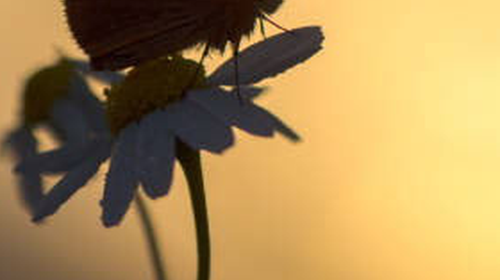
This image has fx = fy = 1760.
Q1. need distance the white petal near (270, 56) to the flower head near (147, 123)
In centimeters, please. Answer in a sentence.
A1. As the crow flies, the white petal near (270, 56) to the flower head near (147, 123) is 1.0 centimeters.

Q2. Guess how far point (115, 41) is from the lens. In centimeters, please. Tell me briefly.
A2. Point (115, 41) sits 11.7 centimeters from the camera.

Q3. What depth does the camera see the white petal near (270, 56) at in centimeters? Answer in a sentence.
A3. From the viewpoint of this photo, the white petal near (270, 56) is 12.3 centimeters away.

